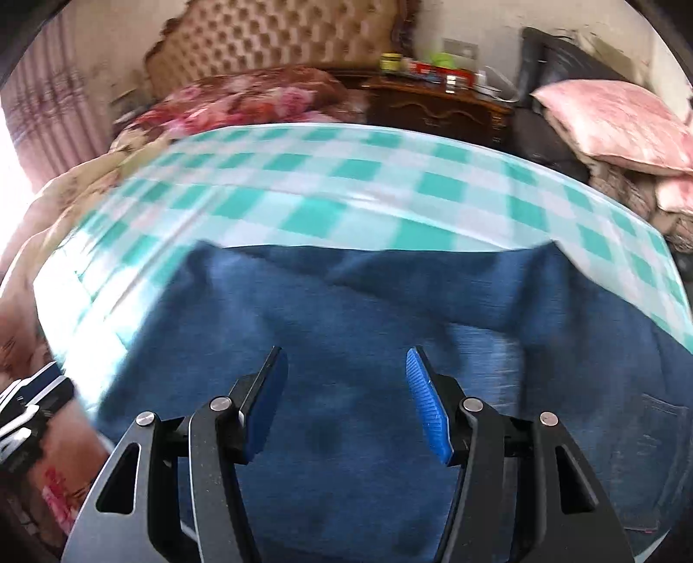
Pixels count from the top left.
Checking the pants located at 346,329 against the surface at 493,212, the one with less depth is the pants located at 346,329.
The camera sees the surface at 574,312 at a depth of 6.3 inches.
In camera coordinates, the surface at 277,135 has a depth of 17.7 inches.
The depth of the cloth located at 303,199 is 11.7 inches.
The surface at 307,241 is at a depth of 9.9 inches.
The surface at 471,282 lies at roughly 7.4 inches from the camera.
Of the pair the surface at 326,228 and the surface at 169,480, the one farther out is the surface at 326,228.
